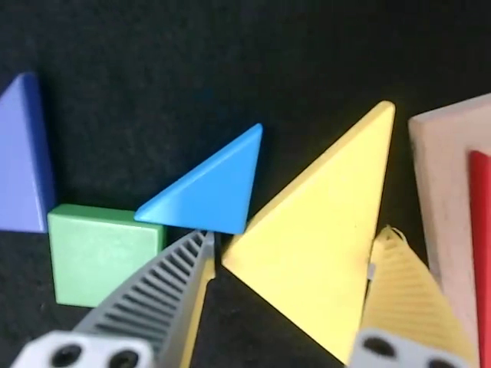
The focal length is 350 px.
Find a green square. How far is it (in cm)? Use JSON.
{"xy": [103, 248], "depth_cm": 10.5}
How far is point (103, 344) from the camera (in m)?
0.069
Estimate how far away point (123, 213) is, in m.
0.107
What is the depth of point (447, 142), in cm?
9.2
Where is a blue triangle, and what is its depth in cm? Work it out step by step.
Position in the image: (208, 188)
Edge pixels: (194, 167), (241, 232)
Span in pixels = sqrt((241 - 194)^2 + (232 - 167)^2) = 80 px
Real span ≈ 2.4 cm
Depth = focal length * real span / span in pixels = 350 * 2.4 / 80 = 10.5 cm
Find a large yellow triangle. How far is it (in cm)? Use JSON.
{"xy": [314, 254], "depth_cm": 10.8}
